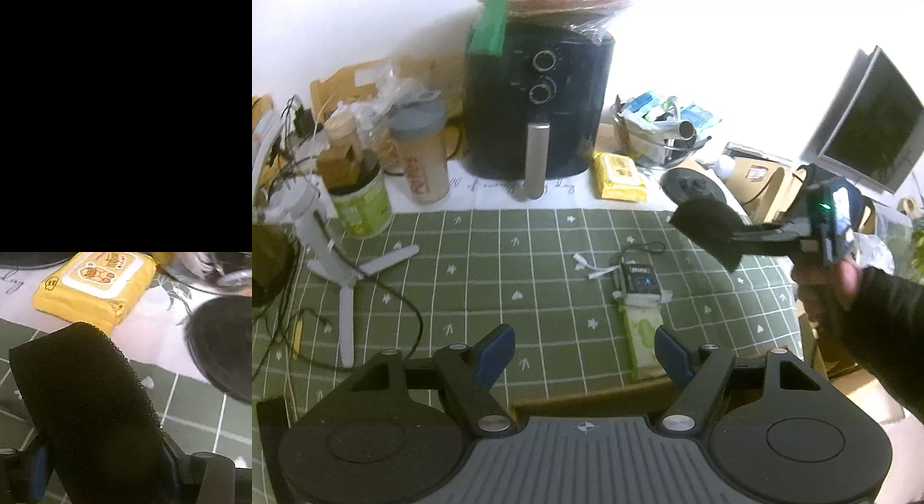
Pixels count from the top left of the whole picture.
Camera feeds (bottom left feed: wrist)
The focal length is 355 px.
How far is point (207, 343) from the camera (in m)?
0.33
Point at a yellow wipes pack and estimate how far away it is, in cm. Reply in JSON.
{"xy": [96, 281], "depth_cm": 34.8}
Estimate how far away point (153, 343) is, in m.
0.35
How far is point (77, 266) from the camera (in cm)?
36.2
